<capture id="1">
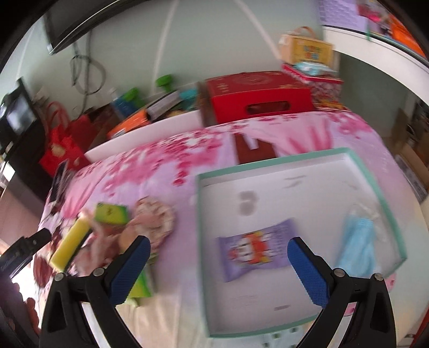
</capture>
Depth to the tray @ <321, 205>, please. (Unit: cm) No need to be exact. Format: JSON {"estimate_cm": 22}
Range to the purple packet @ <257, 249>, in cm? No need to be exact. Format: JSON {"estimate_cm": 18}
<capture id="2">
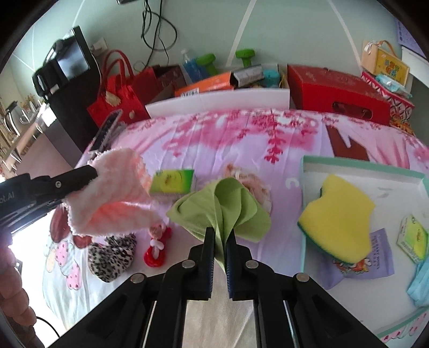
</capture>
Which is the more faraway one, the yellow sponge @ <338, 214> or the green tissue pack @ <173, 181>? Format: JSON {"estimate": "green tissue pack"}
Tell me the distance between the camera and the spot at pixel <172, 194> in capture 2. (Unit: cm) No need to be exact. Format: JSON {"estimate_cm": 22}
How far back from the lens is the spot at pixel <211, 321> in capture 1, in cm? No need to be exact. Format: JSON {"estimate_cm": 15}
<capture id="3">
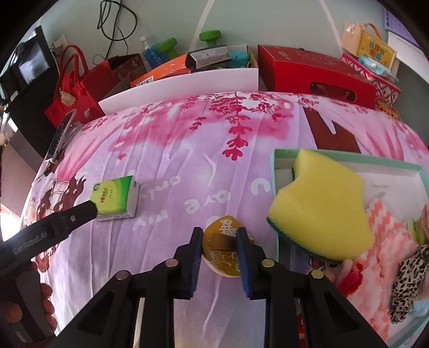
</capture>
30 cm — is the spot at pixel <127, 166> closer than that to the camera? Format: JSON {"estimate": true}
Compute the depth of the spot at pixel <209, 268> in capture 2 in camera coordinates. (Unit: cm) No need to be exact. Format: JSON {"estimate_cm": 8}
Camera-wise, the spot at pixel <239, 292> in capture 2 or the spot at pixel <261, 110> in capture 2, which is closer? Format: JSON {"estimate": "spot at pixel <239, 292> in capture 2"}
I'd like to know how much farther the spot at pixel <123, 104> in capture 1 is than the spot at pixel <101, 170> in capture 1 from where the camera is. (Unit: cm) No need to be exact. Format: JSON {"estimate_cm": 16}
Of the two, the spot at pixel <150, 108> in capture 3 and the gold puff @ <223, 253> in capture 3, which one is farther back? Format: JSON {"estimate": "spot at pixel <150, 108> in capture 3"}
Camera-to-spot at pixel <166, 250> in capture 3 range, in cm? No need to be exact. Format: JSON {"estimate_cm": 14}
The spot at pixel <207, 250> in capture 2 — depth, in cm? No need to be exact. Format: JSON {"estimate_cm": 9}
